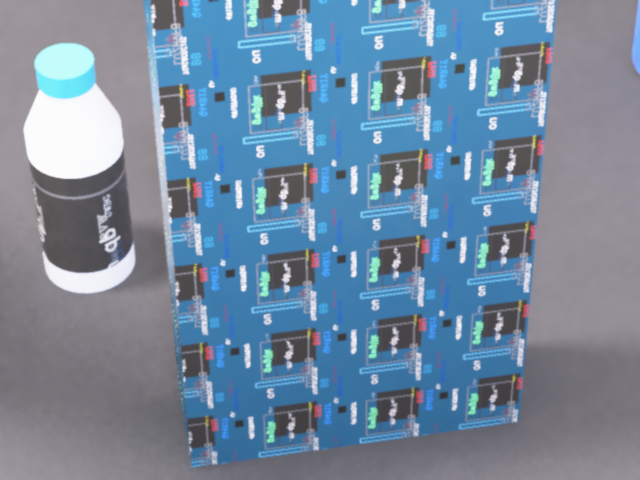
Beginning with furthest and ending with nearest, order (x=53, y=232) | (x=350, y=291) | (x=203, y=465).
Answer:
1. (x=53, y=232)
2. (x=203, y=465)
3. (x=350, y=291)

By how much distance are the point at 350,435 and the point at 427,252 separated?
0.419 feet

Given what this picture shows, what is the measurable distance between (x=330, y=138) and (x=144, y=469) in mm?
229

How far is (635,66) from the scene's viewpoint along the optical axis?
1.199 m

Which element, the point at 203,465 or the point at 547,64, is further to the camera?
the point at 203,465

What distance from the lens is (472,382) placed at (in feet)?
3.157

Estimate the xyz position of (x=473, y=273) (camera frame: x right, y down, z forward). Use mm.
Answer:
(73, 16, 909)

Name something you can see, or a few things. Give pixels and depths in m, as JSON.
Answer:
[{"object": "bottle", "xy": [78, 174], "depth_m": 1.004}]

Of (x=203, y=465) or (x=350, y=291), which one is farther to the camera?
(x=203, y=465)

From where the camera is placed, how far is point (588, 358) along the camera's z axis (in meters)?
1.023

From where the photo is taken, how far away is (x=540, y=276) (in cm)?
106.9

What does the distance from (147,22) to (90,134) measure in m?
0.179

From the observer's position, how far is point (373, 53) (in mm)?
809

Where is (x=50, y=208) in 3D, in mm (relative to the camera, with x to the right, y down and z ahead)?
(-145, -17, 1026)

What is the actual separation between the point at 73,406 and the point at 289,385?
131 millimetres

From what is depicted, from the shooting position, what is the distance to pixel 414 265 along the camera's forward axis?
89.9 cm

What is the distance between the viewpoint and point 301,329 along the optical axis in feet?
3.001

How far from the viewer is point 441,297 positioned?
3.007 ft
